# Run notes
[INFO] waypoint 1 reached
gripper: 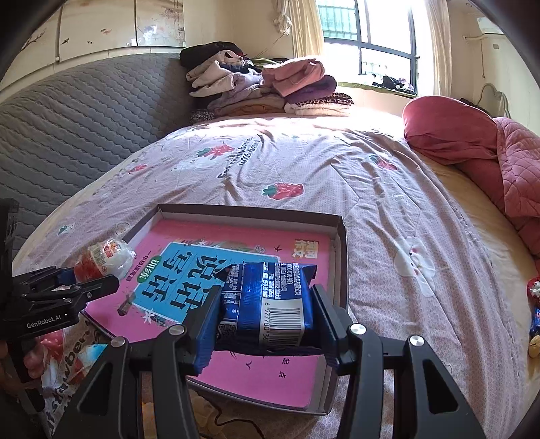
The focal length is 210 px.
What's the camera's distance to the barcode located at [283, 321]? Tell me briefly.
Roughly 94 mm from the viewpoint.

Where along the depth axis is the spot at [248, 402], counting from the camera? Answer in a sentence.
It's 107 mm away.

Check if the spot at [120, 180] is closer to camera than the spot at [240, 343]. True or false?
False.

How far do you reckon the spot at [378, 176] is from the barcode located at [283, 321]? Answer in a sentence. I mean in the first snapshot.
It's about 387 mm.

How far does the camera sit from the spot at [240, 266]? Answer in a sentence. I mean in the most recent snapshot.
Its depth is about 122 mm.

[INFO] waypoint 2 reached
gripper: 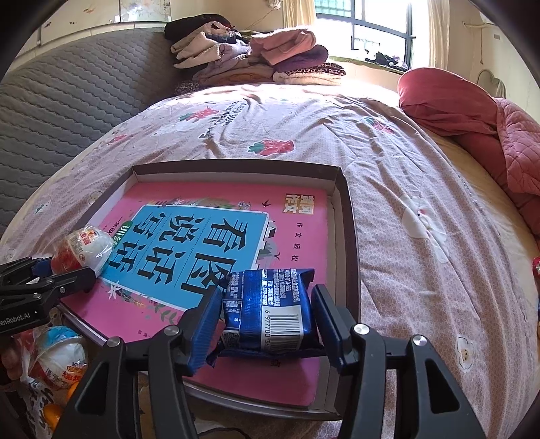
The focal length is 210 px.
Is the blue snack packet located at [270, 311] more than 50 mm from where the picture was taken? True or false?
True.

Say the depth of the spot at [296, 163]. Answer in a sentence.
I'd say 221 mm.

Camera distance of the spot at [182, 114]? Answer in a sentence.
I'd say 479 mm.

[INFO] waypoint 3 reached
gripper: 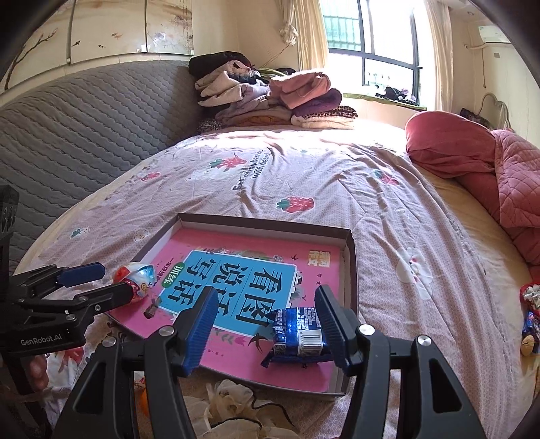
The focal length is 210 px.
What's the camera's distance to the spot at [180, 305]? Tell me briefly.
Estimated at 233 mm.

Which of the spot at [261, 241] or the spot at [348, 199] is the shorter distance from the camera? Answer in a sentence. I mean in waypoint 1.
It's the spot at [261, 241].

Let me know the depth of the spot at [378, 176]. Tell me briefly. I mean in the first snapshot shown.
Roughly 369 mm.

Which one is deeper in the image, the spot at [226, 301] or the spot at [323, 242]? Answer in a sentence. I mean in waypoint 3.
It would be the spot at [323, 242].

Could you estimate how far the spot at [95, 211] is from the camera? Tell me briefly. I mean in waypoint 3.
Roughly 438 mm.

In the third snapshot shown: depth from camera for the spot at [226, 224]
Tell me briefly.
About 341 mm.

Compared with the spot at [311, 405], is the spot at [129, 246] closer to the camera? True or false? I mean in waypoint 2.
False.

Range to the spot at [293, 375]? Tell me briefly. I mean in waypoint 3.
161 mm or so.

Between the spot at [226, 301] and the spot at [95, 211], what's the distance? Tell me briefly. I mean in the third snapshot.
Around 511 mm.

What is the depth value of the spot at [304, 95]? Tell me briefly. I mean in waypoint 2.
Somewhere near 531 mm.

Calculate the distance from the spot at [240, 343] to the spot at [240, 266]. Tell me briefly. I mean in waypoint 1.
45 mm or so.

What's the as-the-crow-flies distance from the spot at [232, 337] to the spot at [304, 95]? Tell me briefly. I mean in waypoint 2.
approx 668 mm

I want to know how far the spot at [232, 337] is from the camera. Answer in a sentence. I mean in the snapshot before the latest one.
It's roughly 97 mm from the lens.

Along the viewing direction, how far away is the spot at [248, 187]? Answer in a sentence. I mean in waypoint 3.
That's 459 mm.

